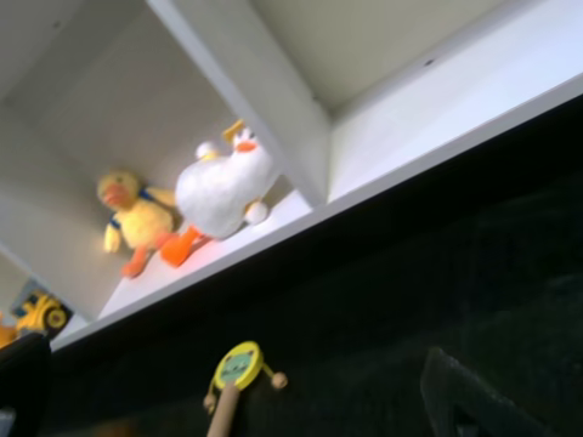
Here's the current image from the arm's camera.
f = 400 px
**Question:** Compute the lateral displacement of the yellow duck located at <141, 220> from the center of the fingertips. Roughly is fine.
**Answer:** 13 cm left

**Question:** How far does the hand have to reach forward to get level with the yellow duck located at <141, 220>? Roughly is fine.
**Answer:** 36 cm

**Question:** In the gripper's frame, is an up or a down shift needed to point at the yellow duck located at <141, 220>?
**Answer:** down

